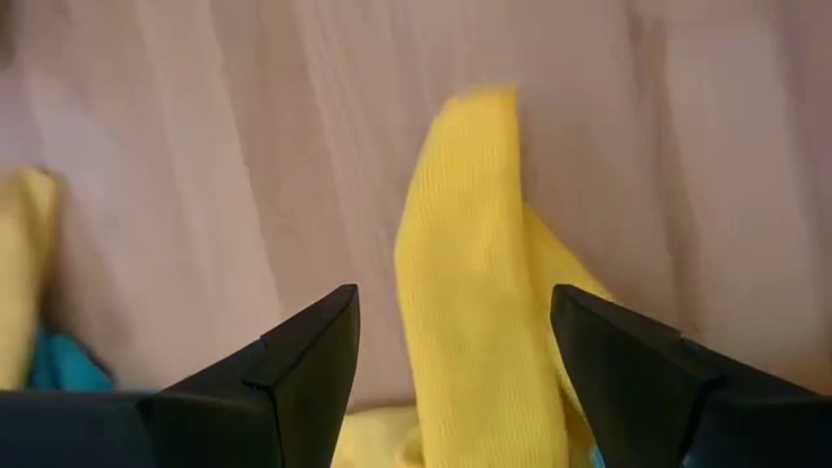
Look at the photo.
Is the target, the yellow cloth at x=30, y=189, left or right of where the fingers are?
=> left
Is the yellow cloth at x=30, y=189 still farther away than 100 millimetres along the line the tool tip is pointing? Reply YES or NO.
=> YES
